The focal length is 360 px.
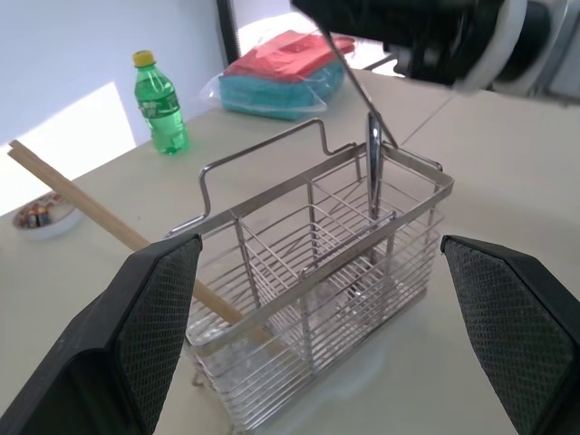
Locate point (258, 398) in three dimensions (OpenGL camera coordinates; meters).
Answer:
(-0.024, -0.137, -0.272)

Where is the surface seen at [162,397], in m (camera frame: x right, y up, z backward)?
(-0.026, -0.036, -0.072)

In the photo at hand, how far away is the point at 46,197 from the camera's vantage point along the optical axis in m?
0.52

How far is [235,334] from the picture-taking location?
0.18 metres

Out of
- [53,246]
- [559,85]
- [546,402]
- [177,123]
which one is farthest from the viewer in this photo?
[177,123]

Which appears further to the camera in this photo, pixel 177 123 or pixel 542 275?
pixel 177 123

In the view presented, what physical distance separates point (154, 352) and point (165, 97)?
55.4cm

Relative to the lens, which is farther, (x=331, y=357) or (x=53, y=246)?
(x=53, y=246)

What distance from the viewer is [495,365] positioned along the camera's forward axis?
78 mm

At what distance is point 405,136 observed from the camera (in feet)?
1.86

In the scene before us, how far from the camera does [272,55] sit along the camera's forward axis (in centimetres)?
65.5

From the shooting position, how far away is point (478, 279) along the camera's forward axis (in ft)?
0.28

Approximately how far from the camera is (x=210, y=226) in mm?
241

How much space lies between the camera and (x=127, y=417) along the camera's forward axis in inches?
2.43

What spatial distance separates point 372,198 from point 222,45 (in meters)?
0.82

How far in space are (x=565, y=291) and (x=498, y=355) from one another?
20 millimetres

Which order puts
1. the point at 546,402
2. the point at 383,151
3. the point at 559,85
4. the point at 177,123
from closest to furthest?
the point at 546,402, the point at 559,85, the point at 383,151, the point at 177,123

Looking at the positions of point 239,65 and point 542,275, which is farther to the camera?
point 239,65

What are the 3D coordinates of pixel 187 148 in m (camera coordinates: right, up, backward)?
(-0.174, 0.120, -0.608)

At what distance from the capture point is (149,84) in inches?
21.37

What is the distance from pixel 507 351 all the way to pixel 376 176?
216 mm

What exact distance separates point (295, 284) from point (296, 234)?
0.21 meters

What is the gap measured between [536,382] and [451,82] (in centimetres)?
18.5
